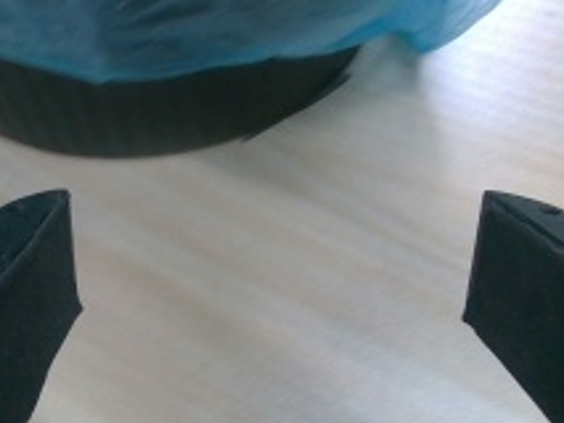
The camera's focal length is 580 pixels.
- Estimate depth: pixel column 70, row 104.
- 17.5 cm
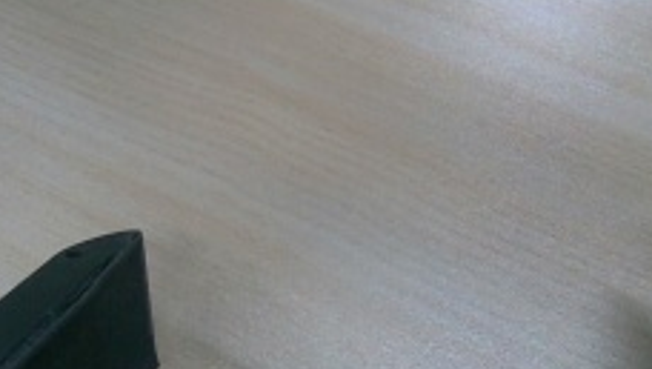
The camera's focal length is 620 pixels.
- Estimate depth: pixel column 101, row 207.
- 12.2 cm
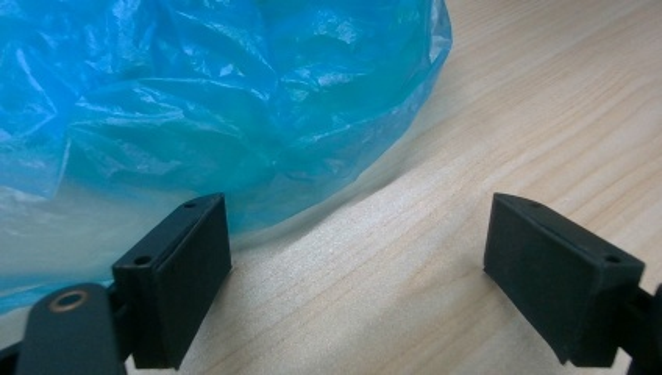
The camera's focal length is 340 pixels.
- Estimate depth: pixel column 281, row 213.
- 11.4 cm
